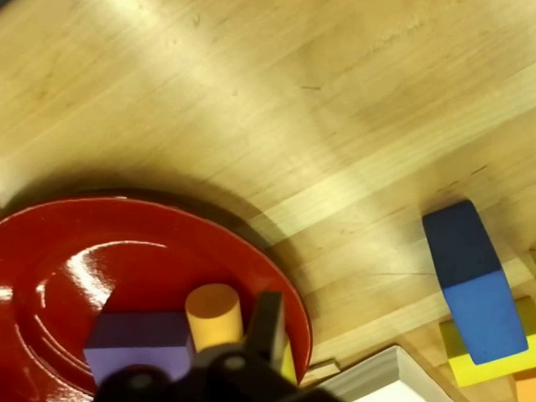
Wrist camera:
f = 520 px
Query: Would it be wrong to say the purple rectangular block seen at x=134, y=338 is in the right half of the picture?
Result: yes
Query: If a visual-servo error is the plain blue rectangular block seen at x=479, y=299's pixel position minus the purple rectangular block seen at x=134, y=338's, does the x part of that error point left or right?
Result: right
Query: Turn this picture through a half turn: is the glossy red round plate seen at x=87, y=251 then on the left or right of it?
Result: right
